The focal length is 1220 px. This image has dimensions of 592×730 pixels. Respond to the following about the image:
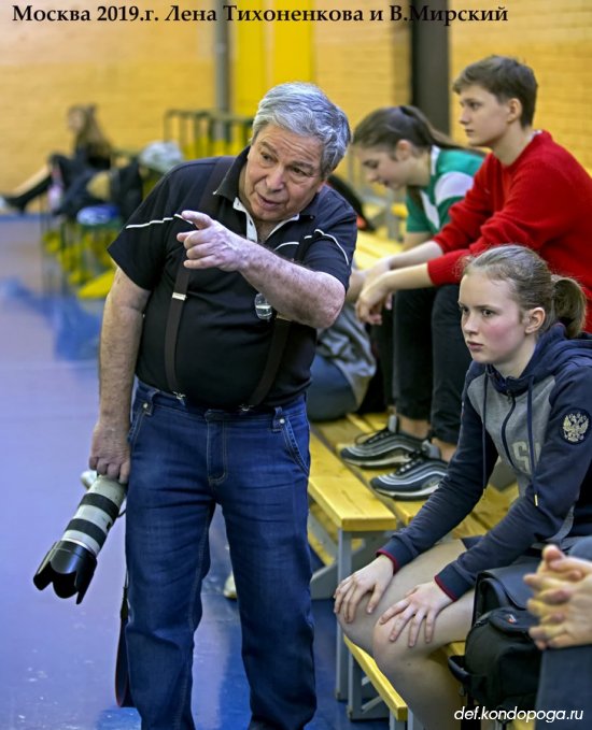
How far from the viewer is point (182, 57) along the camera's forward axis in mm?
15914

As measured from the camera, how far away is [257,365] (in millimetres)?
2709

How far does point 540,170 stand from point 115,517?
1.48 m

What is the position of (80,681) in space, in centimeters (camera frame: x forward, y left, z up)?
(359, 64, -93)

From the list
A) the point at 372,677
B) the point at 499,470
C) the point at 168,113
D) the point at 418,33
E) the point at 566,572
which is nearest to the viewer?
the point at 566,572

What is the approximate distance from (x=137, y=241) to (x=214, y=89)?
44.6 ft

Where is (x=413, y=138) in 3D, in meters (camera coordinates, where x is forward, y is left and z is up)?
(4.04, -0.39, 0.75)

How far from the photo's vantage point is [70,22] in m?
16.0

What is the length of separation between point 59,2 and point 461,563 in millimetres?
14056

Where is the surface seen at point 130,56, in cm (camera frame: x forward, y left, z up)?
(1588, 216, 403)

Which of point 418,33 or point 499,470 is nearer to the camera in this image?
point 499,470

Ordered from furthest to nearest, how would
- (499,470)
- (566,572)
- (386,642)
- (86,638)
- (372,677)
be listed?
(499,470) → (86,638) → (372,677) → (386,642) → (566,572)

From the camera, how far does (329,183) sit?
500cm

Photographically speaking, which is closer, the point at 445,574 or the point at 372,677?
the point at 445,574

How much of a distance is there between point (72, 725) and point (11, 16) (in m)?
13.7

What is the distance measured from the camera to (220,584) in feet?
14.2

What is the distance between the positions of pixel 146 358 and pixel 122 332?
85 millimetres

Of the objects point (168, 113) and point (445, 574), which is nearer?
point (445, 574)

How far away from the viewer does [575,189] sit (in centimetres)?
332

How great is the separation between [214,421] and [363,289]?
1.43 metres

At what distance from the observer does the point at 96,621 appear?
13.2 feet

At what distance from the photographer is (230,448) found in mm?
2752

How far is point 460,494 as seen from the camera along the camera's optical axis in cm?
281
